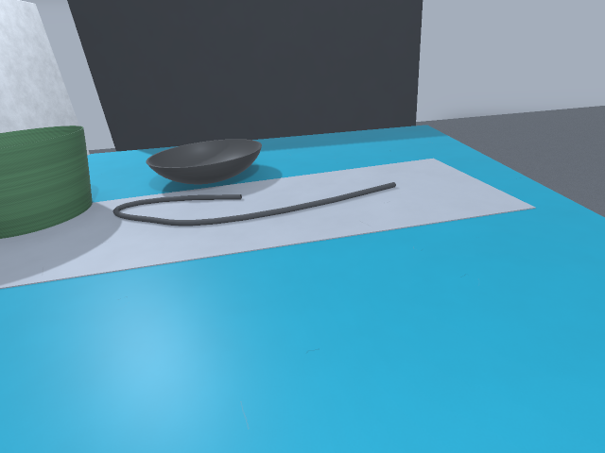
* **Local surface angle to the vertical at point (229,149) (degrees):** 40
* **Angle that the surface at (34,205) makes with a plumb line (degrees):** 13
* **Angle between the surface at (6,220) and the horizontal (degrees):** 77
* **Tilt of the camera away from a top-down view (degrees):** 64
